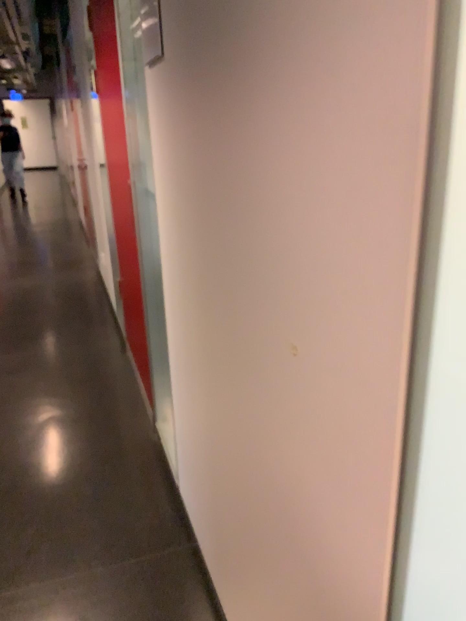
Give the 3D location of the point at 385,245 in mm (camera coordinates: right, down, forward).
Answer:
(140, -53, 473)

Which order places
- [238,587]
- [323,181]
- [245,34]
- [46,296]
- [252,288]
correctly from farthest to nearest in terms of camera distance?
1. [46,296]
2. [238,587]
3. [252,288]
4. [245,34]
5. [323,181]

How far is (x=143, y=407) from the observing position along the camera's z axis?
8.65 ft

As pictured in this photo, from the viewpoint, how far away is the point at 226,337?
103 cm

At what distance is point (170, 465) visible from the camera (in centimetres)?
218

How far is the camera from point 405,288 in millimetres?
452

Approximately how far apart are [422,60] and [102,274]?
4690mm

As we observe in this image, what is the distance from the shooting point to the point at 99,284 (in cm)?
480

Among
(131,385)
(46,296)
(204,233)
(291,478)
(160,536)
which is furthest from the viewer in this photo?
(46,296)

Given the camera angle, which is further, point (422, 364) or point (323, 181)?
point (323, 181)

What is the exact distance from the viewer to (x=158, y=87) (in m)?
1.36

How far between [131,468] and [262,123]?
5.91ft

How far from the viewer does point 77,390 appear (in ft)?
9.28

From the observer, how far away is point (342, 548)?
641 millimetres

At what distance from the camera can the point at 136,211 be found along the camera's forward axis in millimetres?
2145

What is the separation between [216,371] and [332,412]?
0.55 m

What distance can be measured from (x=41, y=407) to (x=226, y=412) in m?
1.86

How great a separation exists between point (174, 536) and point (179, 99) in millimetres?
1414

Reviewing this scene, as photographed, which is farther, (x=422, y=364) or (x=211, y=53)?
(x=211, y=53)

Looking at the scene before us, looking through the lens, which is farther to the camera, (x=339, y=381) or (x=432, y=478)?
(x=339, y=381)

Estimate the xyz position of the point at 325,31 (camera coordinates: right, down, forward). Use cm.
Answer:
(9, -27, 52)

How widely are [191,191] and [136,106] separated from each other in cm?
90

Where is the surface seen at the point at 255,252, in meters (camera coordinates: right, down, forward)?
(0.04, -0.08, 0.80)
